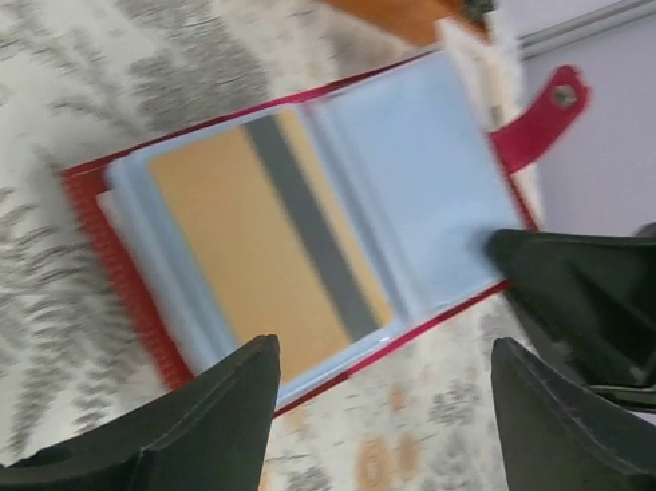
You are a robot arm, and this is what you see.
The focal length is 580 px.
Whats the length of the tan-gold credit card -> 3 inches
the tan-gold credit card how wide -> 2 inches
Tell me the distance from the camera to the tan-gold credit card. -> 8 inches
